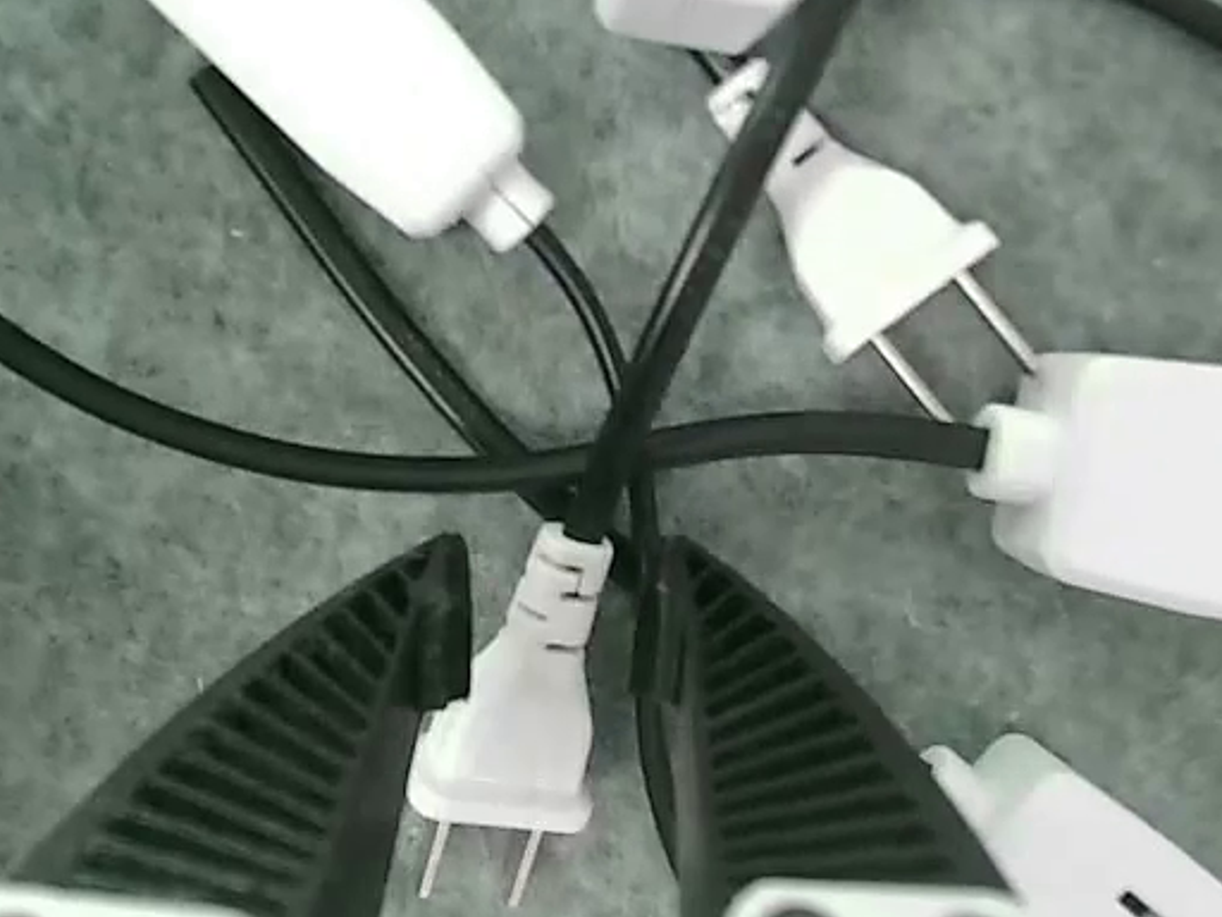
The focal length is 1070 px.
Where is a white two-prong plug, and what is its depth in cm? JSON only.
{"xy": [874, 244], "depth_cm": 13.3}
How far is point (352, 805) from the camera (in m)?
0.091
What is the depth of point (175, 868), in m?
0.081
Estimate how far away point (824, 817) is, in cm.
8.8
